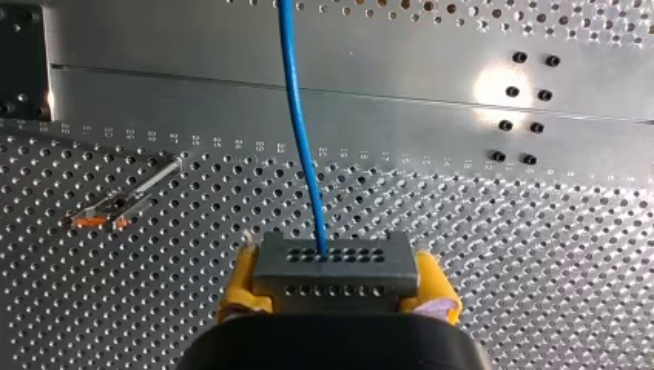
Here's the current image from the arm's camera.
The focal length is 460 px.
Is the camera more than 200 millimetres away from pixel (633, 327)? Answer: yes
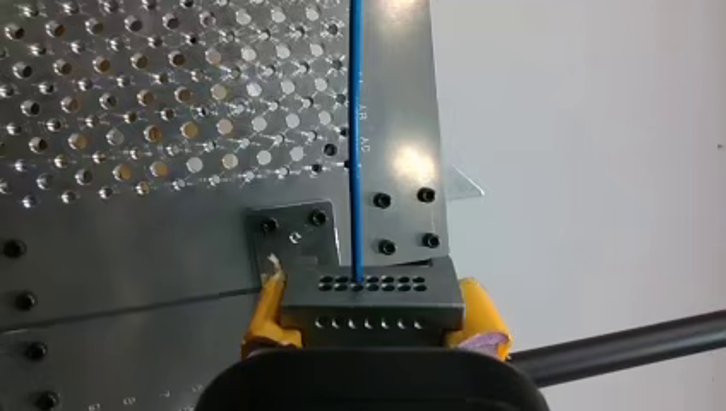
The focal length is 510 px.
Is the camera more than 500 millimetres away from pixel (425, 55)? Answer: no
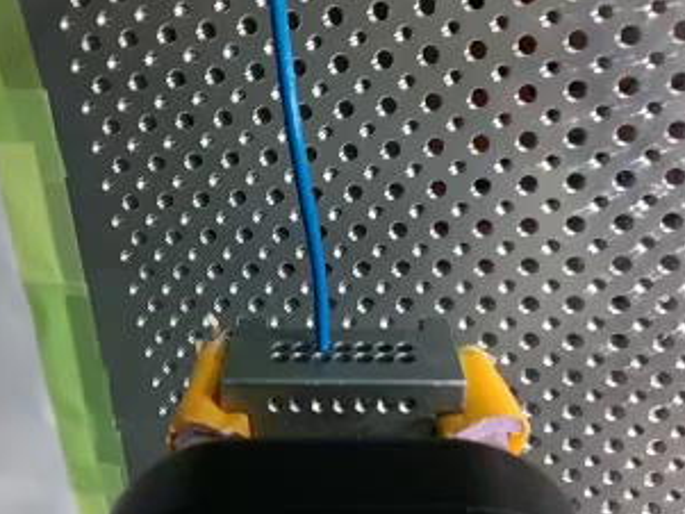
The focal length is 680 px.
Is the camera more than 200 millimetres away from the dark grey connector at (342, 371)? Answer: no
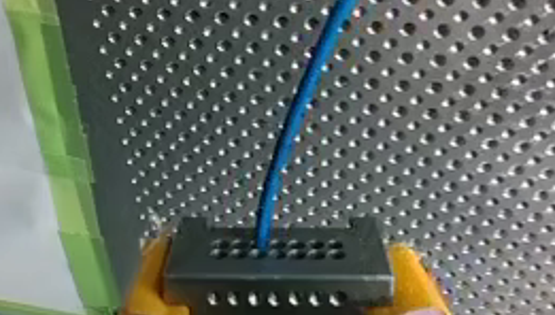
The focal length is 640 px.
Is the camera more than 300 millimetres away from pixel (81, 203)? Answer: yes
